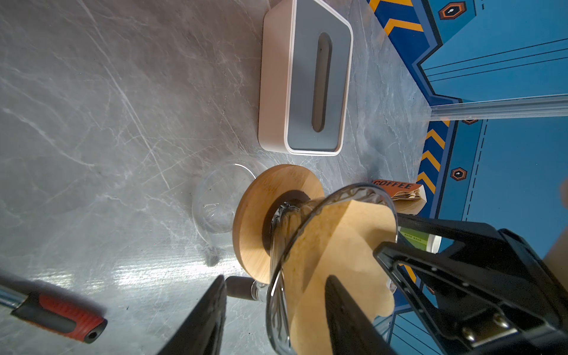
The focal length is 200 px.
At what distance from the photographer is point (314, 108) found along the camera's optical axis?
0.270m

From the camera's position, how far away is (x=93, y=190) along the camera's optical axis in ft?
0.603

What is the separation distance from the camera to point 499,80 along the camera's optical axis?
57.3 cm

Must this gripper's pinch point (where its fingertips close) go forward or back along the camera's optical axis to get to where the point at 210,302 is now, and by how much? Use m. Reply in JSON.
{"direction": "back", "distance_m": 0.019}

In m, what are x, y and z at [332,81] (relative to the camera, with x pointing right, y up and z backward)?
(0.079, 0.123, -0.284)

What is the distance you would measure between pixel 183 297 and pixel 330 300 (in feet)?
0.777

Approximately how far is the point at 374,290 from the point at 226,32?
0.288 meters

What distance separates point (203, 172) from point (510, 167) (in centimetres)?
92.5

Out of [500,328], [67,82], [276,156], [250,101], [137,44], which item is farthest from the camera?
[276,156]

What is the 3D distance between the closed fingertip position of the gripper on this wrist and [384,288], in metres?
0.102

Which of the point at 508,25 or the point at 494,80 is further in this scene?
the point at 494,80

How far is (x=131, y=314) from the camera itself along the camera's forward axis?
0.714ft

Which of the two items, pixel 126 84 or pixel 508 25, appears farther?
pixel 508 25

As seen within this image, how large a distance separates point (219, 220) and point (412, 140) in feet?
2.262

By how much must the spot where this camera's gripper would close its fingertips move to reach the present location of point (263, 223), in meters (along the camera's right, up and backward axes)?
(-0.010, 0.014, -0.065)

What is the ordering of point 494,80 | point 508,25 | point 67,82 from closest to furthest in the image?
point 67,82, point 508,25, point 494,80

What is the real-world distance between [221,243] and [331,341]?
21.6cm

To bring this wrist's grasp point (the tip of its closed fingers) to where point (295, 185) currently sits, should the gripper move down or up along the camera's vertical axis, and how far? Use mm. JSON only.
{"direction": "up", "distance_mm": 42}

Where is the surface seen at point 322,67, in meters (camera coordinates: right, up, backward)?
(0.061, 0.134, -0.267)

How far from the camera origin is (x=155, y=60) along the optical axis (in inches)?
7.87

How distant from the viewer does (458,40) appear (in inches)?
19.01

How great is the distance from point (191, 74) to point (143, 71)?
46 mm

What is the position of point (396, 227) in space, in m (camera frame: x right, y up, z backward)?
(0.086, -0.036, -0.143)

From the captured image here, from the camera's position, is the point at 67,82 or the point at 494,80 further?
the point at 494,80

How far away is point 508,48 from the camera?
0.472m

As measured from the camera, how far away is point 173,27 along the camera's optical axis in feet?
0.674

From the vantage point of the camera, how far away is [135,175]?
7.98 inches
